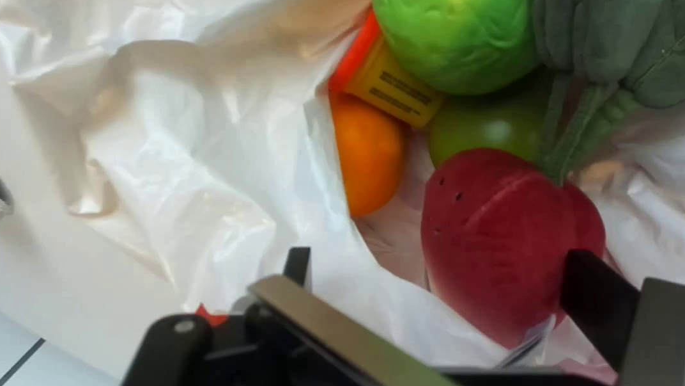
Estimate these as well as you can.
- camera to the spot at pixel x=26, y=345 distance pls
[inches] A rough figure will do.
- approximately 27 in
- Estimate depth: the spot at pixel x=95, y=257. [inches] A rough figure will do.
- approximately 19 in
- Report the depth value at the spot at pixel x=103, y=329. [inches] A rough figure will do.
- approximately 22 in
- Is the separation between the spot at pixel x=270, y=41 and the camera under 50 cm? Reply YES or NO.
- YES
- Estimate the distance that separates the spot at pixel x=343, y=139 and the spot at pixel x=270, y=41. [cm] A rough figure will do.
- approximately 6 cm
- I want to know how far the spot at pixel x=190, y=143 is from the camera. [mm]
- approximately 211 mm
